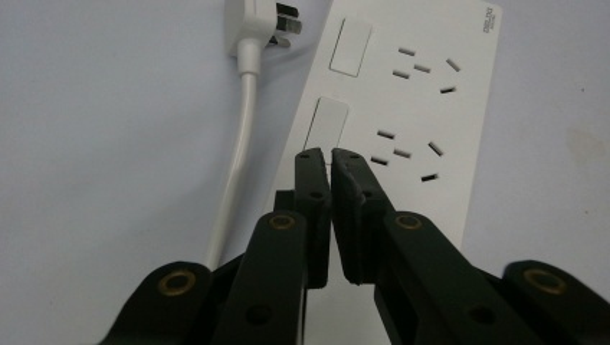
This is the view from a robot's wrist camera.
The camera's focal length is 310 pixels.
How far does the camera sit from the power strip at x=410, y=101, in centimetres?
Roughly 14.0cm from the viewpoint.
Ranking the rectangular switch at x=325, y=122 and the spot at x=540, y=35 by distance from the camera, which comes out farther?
The spot at x=540, y=35 is the more distant one.
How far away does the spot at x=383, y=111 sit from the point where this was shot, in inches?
About 5.4in from the camera.
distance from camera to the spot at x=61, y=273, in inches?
Close to 5.5in.
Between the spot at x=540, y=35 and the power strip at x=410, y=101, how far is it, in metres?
Roughly 0.105m.
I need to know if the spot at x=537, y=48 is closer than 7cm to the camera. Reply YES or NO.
NO
